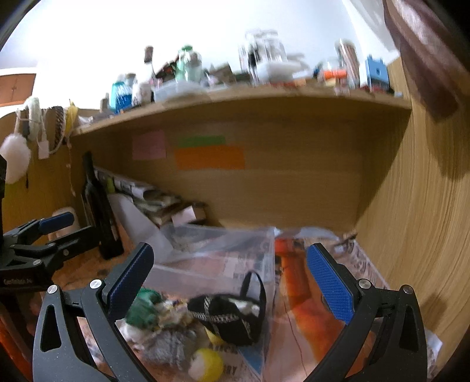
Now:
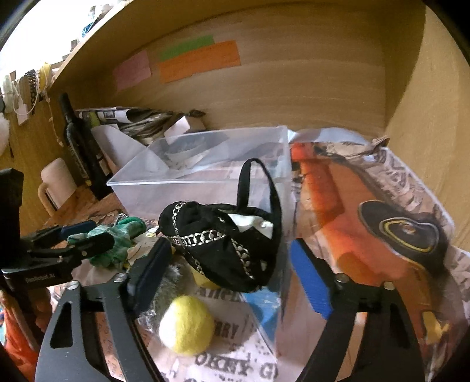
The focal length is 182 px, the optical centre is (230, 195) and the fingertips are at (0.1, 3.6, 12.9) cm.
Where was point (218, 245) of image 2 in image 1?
[234, 322]
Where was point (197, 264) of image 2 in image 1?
[216, 330]
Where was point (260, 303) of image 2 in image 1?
[250, 353]
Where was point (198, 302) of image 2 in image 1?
[214, 354]
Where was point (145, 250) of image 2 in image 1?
[172, 318]
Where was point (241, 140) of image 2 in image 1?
[236, 234]
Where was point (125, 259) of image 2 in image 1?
[155, 322]
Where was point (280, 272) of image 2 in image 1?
[263, 335]
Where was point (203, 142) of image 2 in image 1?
[204, 232]
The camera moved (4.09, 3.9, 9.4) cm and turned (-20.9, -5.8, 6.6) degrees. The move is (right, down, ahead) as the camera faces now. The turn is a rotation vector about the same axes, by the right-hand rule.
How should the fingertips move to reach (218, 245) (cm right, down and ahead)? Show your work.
Same point in image 1: (234, 322)
Lens distortion: too large to triangulate
Depth ≈ 10.0 cm
Right of the camera = (x - centre x) · depth / focal length = (218 - 230) · 10.0 / 182 = -0.7 cm
Down from the camera = (y - centre y) · depth / focal length = (245 - 195) · 10.0 / 182 = 2.7 cm
Offset = (right, down, depth) - fingertips = (-0.7, 2.7, 10.0) - (0.1, 3.6, 12.9) = (-0.8, -0.9, -2.9) cm
Between the fingers? maybe
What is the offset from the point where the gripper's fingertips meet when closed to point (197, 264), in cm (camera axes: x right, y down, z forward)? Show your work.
Same point in image 1: (216, 330)
Lens distortion: large, but it has little effect on this depth
Corrected for the turn = (216, 330) rotated by (20.9, 5.8, -6.6) degrees = (245, 246)
Parallax in x = 245 - 197 = 48 px
Pixels from centre = 245 - 230 = 15 px
Depth = (focal length · move right - pixels from centre · move ahead) / parallax = (182 · 4.09 - 15 · 9.4) / 48 = (744.38 - 141) / 48 = 603.38 / 48 = 12.6 cm
Right of the camera ≈ -2.4 cm
Down from the camera ≈ 5.1 cm
Offset = (right, down, depth) - fingertips = (-2.4, 5.1, 12.6) - (0.1, 3.6, 12.9) = (-2.5, 1.5, -0.3) cm
Between the fingers? maybe
